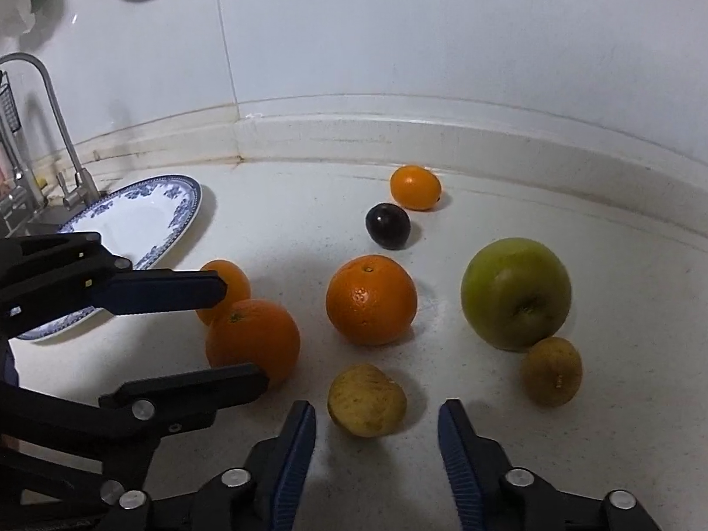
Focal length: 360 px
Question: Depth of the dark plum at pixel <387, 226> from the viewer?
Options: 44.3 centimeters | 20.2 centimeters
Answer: 20.2 centimeters

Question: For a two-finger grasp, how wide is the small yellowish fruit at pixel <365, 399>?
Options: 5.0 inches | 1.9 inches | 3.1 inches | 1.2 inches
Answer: 1.2 inches

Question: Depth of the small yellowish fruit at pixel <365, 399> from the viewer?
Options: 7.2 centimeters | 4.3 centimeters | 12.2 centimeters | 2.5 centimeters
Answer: 12.2 centimeters

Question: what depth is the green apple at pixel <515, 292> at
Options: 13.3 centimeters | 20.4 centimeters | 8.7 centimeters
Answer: 13.3 centimeters

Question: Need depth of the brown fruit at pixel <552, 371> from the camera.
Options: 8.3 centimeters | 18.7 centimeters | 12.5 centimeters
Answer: 12.5 centimeters

